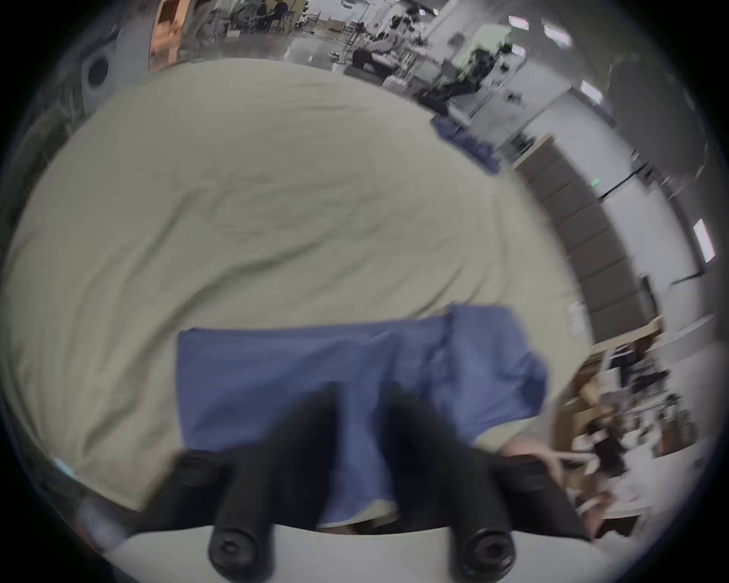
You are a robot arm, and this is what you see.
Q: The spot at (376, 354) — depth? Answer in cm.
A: 15.6cm.
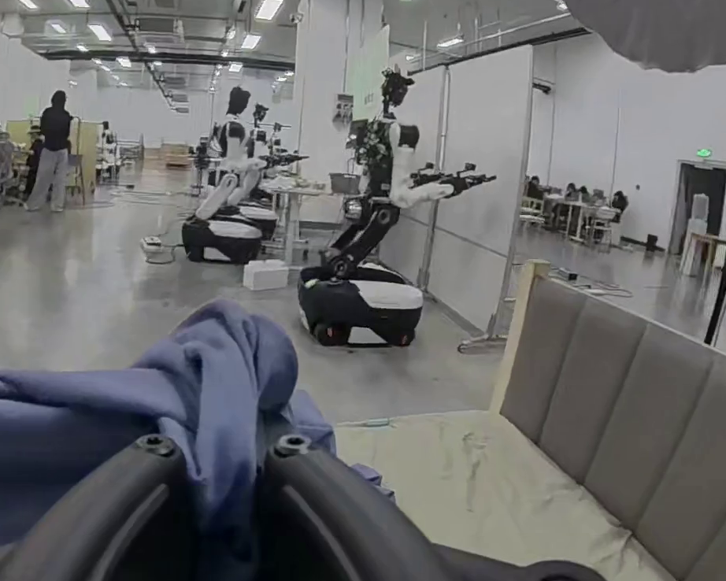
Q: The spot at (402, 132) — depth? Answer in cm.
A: 223.2cm.
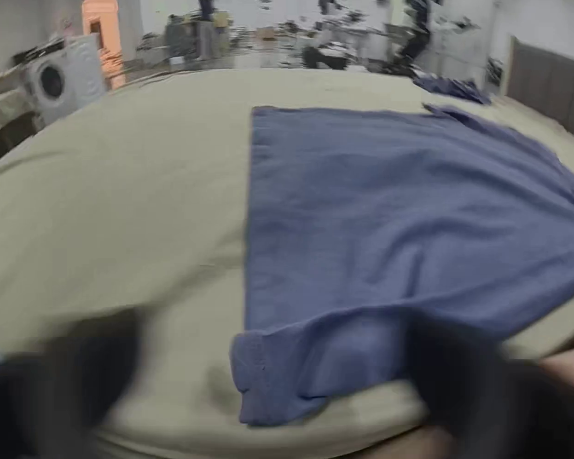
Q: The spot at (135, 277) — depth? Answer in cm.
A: 16.0cm.
